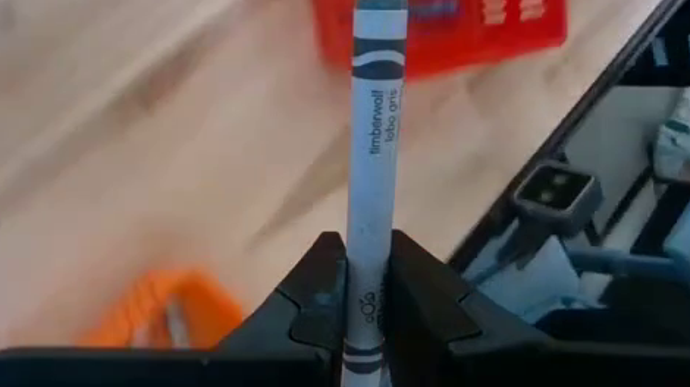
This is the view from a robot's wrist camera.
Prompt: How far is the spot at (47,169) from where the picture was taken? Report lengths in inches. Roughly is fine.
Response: 8

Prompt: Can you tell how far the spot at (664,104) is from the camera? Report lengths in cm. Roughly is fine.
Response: 220

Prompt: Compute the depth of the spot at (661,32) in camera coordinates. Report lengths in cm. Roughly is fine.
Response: 65

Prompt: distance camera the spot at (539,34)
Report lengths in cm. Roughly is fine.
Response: 29

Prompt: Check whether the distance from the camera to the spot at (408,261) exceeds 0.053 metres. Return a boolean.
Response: True

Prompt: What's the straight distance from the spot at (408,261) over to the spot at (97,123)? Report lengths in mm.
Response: 178

